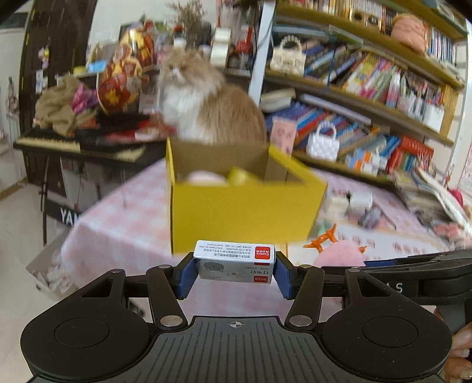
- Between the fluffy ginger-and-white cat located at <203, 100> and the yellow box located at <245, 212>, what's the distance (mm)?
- approx 375 millimetres
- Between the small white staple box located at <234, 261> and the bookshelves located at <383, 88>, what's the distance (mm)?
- approx 950 millimetres
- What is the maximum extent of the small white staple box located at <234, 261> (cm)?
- About 4.8 centimetres, I think.
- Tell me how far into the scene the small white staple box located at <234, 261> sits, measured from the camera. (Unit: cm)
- It's roughly 13.1 centimetres from the lens.
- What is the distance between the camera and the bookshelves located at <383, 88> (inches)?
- It's about 26.1 inches away.
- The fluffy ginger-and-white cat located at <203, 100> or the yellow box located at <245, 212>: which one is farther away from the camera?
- The fluffy ginger-and-white cat is farther.
